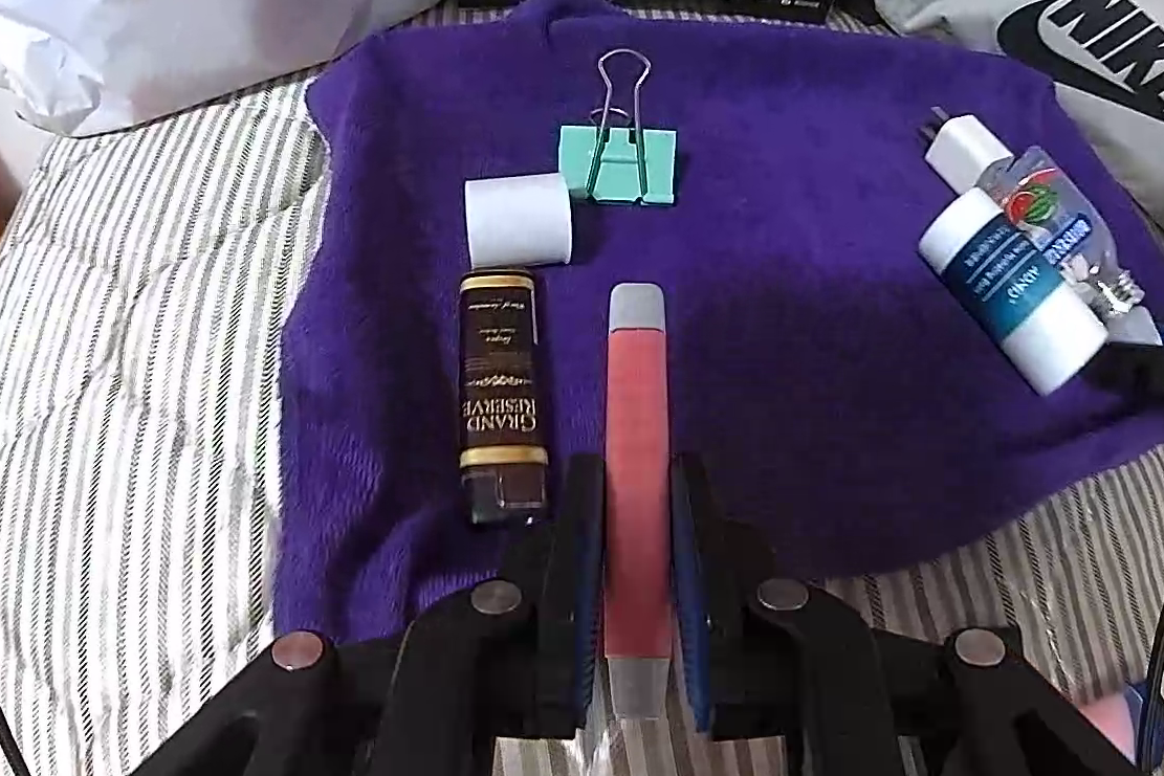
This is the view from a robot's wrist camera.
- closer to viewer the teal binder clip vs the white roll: the white roll
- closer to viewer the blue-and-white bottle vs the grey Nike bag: the blue-and-white bottle
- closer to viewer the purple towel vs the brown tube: the brown tube
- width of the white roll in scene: 1.2 inches
